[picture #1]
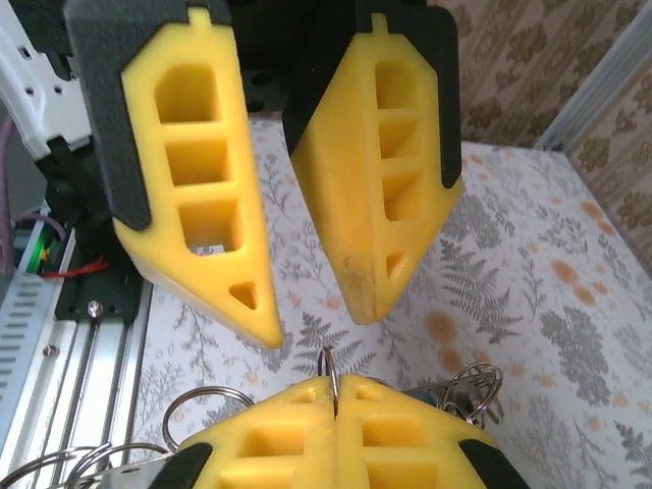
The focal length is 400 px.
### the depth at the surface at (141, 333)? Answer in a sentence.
The z-distance from the camera to the surface at (141, 333) is 38.7cm.

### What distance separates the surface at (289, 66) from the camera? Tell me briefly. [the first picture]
The surface at (289, 66) lies at roughly 11.8cm from the camera.

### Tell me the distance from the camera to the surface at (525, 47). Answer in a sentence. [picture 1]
The distance from the camera to the surface at (525, 47) comes out to 65.9cm.

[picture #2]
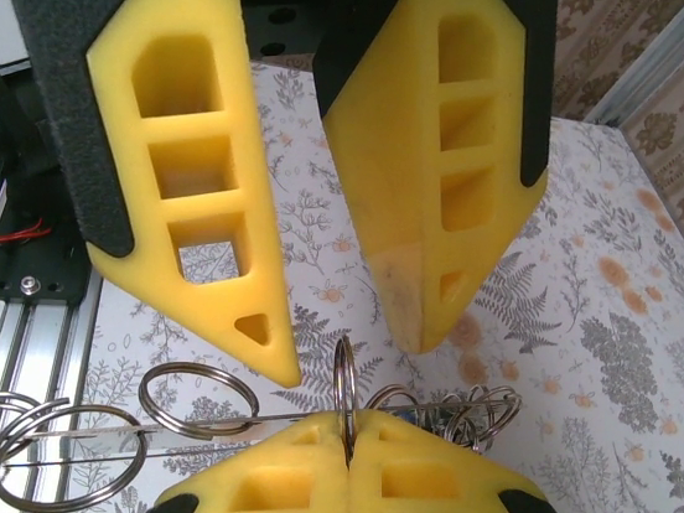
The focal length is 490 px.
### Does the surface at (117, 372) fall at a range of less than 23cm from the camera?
Nope.

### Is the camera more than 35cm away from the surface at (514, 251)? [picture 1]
Yep.

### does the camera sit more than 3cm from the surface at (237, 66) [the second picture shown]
Yep.

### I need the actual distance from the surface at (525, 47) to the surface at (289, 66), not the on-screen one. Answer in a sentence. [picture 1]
Going straight from the surface at (525, 47) to the surface at (289, 66) covers 69.6cm.

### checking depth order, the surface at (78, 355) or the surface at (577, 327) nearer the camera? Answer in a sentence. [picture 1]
Checking the surface at (78, 355) against the surface at (577, 327), the one with less depth is the surface at (78, 355).

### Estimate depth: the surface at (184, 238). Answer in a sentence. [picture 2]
The camera sees the surface at (184, 238) at a depth of 7.7cm.

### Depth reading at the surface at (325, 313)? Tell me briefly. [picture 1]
The surface at (325, 313) lies at roughly 44.5cm from the camera.

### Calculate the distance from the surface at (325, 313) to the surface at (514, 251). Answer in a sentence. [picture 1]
Taking depth into account, the surface at (325, 313) and the surface at (514, 251) are 30.9cm apart.

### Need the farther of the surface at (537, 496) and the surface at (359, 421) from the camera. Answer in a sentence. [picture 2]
Comparing the surface at (537, 496) with the surface at (359, 421), the object at greater depth is the surface at (359, 421).

